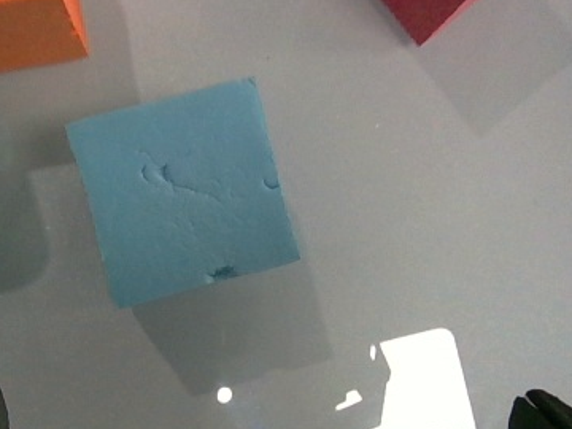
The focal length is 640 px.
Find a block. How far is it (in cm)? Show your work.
Position in the image: (177, 170)
Edge pixels: (160, 102), (208, 284)
Size in the image = sqrt((208 - 160)^2 + (284 - 102)^2) = 188 px
Real size ≈ 5.6 cm
Depth = focal length * real size / size in the image = 640 * 5.6 / 188 = 19.1 cm
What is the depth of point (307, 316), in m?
0.26
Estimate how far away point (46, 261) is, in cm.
25.3
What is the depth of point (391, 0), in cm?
25.2
